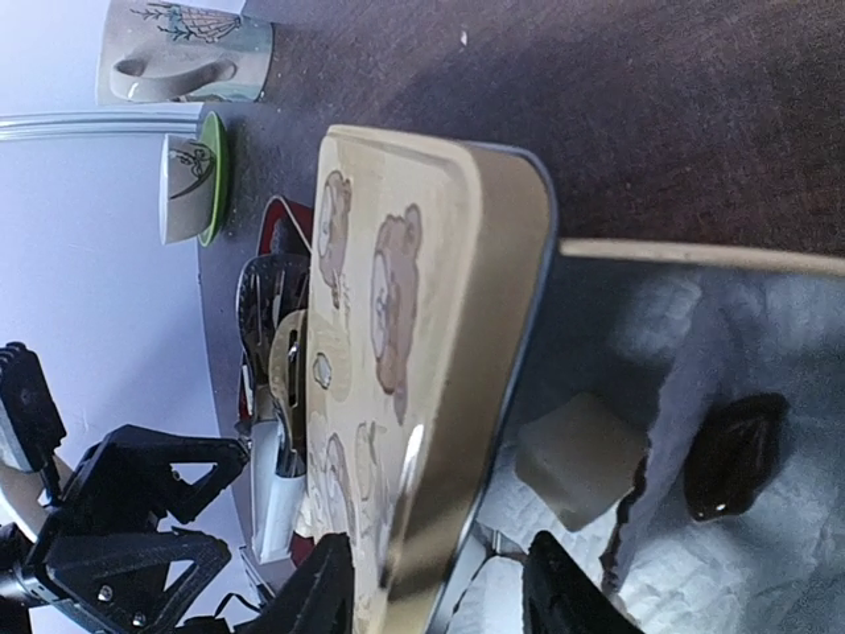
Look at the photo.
Would a robot be mistaken if it reported that the white cube located at (574, 456) appears left of the lid located at (384, 304) in the camera image?
A. yes B. no
A.
Would a robot be mistaken if it reported that the white cube located at (574, 456) appears right of the lid located at (384, 304) in the camera image?
A. yes B. no
B.
Reading the picture as a north-up map, is the lid located at (384, 304) further north than the white cube located at (574, 456)?
A. no B. yes
B.
